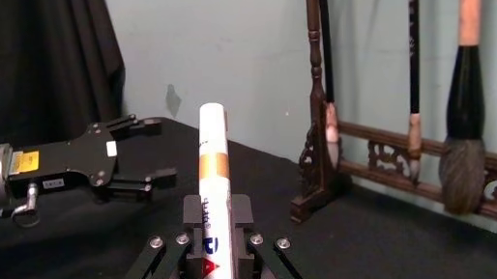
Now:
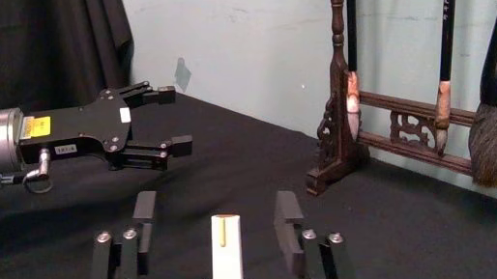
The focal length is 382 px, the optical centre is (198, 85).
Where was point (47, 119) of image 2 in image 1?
[36, 154]
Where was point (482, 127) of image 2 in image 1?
[449, 158]
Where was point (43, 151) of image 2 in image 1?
[32, 186]
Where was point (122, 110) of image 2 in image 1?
[108, 144]
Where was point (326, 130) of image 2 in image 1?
[308, 159]
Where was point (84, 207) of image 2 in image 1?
[73, 238]
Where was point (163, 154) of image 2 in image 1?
[148, 188]
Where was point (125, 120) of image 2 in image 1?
[111, 154]
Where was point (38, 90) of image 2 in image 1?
[29, 117]
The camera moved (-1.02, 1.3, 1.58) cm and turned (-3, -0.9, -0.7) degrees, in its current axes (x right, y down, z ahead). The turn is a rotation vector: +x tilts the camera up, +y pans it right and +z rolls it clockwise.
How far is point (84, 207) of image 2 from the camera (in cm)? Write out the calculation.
In image 1: (73, 238)
Lens distortion: small
Without the rotation = (73, 238) rotated by (3, 0.9, 0.7) degrees = (80, 213)
Disparity in y = 213 − 207 = 6 px, too small to triangulate
Depth ≈ 44.9 cm
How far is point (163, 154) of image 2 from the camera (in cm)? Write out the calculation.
In image 1: (148, 188)
Lens distortion: small
Without the rotation = (148, 188) rotated by (3, 0.9, 0.7) degrees = (154, 166)
Disparity in y = 166 − 154 = 12 px
Pixels from centre = 166 − 85 = 81 px
Depth = (focal length × move down − pixels from centre × move ahead) ÷ disparity = (382 × 1.3 − 81 × 1.58) ÷ 12 = (496.6 − 127.98) ÷ 12 = 368.62 ÷ 12 = 30.7 cm
